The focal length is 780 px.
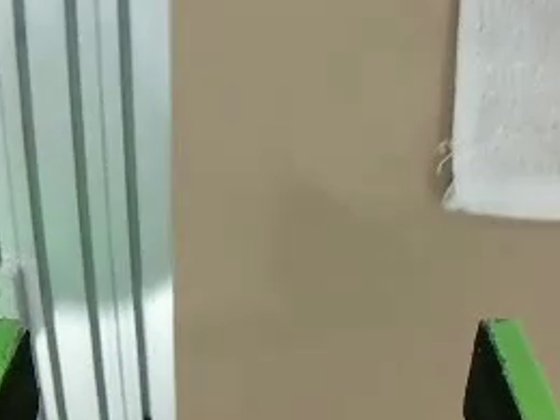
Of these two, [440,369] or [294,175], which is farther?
[440,369]

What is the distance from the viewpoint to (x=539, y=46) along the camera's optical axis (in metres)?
0.274

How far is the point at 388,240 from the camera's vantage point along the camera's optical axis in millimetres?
306

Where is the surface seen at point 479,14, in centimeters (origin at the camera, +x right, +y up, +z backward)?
(7.2, 6.9, -26.9)

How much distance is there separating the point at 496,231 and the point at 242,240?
10.1 centimetres

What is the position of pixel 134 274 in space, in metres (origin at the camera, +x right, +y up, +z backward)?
(-0.089, -0.040, -0.474)

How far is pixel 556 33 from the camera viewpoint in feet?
0.891

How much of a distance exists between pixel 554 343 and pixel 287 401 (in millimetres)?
120

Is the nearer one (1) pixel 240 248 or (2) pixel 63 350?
(1) pixel 240 248

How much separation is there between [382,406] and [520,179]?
117mm

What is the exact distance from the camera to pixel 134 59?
421 mm

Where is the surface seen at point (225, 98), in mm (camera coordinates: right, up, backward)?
(-20, 41, -283)

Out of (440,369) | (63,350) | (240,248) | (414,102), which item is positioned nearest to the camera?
(414,102)

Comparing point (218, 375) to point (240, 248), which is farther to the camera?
point (218, 375)

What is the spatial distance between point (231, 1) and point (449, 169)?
0.339 feet

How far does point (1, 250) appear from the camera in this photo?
1.540 ft

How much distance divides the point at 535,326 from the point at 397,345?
2.38 inches

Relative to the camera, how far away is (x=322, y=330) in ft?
1.059

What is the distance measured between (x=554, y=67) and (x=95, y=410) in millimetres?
383

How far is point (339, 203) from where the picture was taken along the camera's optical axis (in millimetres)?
299

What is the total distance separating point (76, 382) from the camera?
50.7cm

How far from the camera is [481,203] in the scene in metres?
0.299

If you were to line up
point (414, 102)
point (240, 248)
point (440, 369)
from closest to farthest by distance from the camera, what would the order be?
1. point (414, 102)
2. point (240, 248)
3. point (440, 369)
